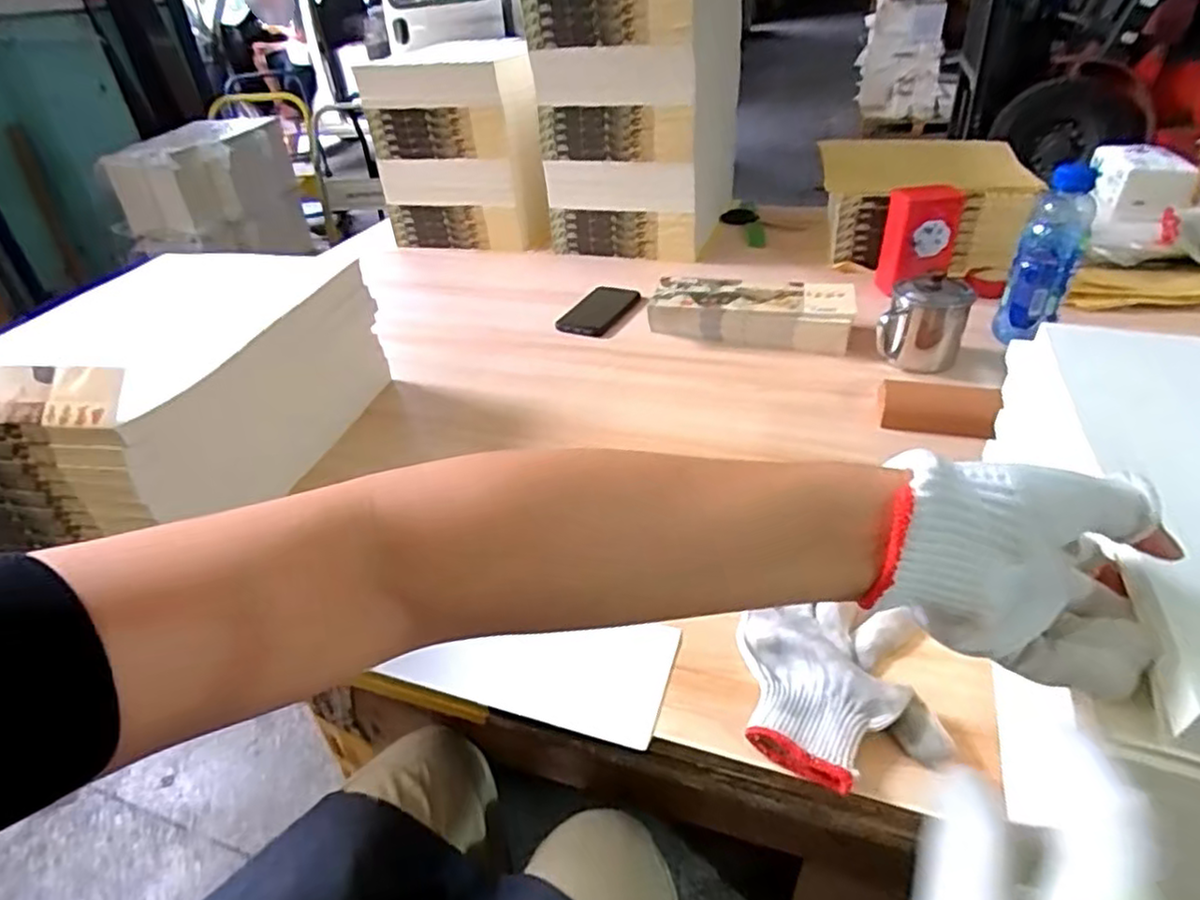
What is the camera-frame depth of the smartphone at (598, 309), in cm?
100.2
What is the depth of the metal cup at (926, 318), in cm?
80.9
